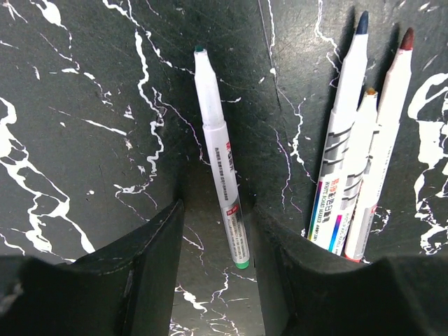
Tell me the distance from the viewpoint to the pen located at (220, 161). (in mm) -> Looks like 120 mm.
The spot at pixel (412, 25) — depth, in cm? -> The camera is 9.7 cm from the spot at pixel (412, 25).
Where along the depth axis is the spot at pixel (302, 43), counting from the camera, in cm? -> Around 9.9 cm.
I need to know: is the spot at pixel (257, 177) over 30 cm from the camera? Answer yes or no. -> No
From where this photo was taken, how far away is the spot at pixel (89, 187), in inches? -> It's 5.5 in away.
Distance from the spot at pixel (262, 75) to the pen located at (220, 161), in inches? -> Best guess: 1.5 in.
